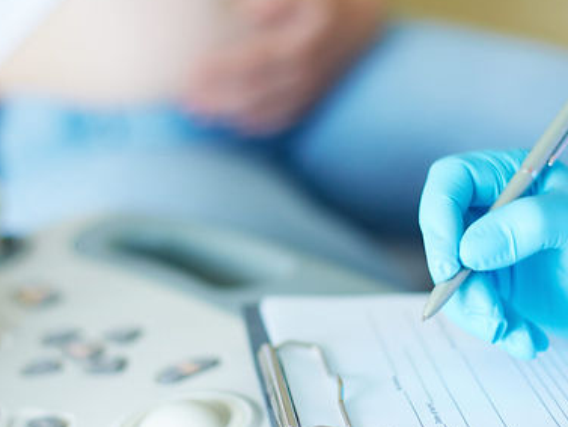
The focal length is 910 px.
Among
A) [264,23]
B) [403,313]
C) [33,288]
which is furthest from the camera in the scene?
[264,23]

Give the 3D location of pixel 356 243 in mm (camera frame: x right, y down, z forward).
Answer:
(59, 25, 738)

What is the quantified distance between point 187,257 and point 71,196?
0.62 feet

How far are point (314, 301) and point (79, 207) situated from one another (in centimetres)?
36

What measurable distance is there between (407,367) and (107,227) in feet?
1.05

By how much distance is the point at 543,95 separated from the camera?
2.80 ft

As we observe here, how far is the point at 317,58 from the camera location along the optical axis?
0.94 metres

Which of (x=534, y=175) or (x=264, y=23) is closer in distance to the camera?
(x=534, y=175)

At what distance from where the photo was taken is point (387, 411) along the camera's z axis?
37cm

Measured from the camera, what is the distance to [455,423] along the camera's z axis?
0.36 metres

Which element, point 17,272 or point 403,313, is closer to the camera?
point 403,313

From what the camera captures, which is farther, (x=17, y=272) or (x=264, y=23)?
(x=264, y=23)

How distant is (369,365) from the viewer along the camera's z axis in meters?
0.41

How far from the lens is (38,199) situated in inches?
32.3

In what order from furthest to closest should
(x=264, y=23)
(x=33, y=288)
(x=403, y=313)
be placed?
(x=264, y=23) → (x=33, y=288) → (x=403, y=313)

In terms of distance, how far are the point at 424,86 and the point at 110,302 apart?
1.61ft

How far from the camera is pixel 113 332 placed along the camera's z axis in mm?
498

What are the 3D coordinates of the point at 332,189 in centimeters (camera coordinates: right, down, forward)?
(5, -3, 96)

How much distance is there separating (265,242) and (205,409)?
23cm

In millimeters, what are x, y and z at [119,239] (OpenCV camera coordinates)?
(-118, 19, 653)

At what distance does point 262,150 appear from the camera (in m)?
0.97

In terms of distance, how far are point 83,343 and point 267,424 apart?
0.14 meters

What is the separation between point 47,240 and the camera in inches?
25.5
